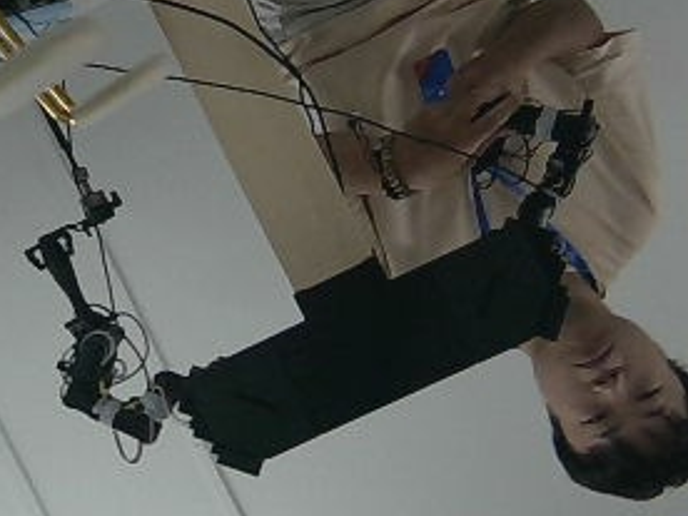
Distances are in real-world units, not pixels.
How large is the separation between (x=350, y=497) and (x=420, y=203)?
3.790ft

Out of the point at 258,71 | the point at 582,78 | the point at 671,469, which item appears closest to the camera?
the point at 258,71

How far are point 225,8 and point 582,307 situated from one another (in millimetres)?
655

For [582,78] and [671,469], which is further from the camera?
[582,78]

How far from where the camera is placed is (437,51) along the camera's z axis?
5.223ft

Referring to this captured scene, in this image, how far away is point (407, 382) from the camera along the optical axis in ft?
4.117

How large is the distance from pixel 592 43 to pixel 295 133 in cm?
57.9

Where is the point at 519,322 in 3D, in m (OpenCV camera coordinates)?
(0.181, 0.068, 1.257)

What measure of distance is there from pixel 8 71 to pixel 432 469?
2.493 m

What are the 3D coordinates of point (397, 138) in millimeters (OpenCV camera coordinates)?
(69, -159, 1557)

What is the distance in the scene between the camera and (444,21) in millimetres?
1577

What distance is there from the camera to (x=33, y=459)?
8.626 ft

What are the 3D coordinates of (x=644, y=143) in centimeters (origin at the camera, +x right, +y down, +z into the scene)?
(41.9, -16.3, 171.6)

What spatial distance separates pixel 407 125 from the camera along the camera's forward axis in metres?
1.587

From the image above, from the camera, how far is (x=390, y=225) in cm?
165.4

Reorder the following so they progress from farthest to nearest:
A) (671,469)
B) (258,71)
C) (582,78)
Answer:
(582,78), (671,469), (258,71)

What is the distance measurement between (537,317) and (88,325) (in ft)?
1.736

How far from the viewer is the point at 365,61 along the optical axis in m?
1.578

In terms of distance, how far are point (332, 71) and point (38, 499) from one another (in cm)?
149.8

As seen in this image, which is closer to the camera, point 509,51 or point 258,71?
point 258,71

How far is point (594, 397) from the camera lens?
152.5 cm

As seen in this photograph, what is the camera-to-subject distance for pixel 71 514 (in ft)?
8.661

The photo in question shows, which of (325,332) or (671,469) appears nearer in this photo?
(325,332)
